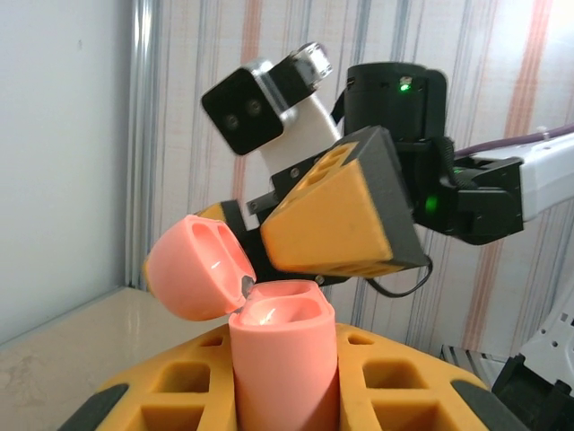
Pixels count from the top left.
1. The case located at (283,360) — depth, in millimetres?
I'd estimate 59 mm.
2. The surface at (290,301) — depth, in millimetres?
I'd estimate 74 mm.
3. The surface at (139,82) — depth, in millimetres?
I'd estimate 791 mm.
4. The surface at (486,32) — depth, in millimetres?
I'd estimate 617 mm.
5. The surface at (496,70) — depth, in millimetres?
I'd estimate 620 mm.
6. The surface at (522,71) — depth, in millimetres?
I'd estimate 610 mm.
